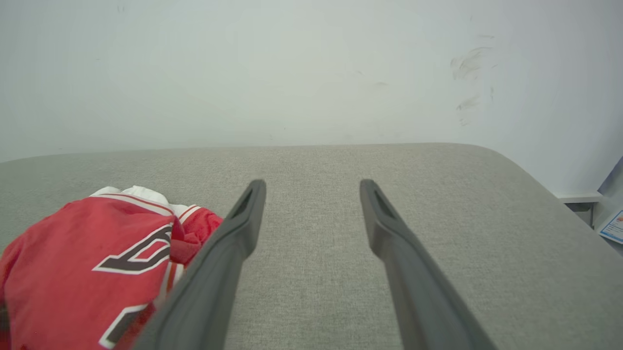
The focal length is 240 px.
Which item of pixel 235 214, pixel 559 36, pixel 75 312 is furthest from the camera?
pixel 559 36

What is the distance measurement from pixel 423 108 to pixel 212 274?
59.5 centimetres

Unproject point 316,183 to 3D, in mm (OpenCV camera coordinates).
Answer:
(8, 17, 329)

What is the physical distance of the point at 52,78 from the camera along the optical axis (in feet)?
1.769

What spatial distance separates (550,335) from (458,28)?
51.9cm

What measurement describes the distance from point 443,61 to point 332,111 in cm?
25.6

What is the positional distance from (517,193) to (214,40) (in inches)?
23.48

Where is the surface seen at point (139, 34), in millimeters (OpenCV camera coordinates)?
(-363, -292, 488)

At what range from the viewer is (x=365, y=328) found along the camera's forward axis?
0.183 meters

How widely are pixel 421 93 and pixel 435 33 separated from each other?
0.391 feet

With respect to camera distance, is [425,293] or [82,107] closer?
[425,293]

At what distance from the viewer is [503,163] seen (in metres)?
0.381

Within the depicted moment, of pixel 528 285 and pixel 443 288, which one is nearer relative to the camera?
pixel 443 288

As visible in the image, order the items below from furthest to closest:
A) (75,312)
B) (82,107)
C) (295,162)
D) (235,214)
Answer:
1. (82,107)
2. (295,162)
3. (75,312)
4. (235,214)

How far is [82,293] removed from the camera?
0.121m

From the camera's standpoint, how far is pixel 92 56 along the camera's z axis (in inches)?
20.19

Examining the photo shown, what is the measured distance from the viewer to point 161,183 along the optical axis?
1.137ft

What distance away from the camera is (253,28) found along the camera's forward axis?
478 mm

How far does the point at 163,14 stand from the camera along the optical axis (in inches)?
18.42

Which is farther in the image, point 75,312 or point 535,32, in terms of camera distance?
point 535,32

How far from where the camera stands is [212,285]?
6.4 centimetres

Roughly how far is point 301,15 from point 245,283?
1.584ft

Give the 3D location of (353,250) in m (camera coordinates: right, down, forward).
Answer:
(0.043, 0.079, 0.238)
